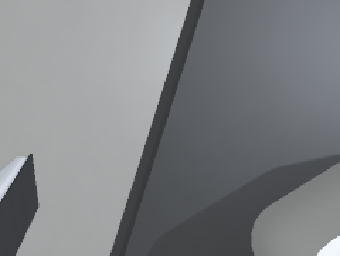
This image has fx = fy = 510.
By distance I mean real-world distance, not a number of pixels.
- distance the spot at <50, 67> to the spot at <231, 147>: 29.5 in.
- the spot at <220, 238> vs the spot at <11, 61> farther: The spot at <11, 61>.
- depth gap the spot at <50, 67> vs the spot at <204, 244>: 27.4 in.
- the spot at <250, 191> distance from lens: 10.0 in.
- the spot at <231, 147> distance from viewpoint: 9.8 in.
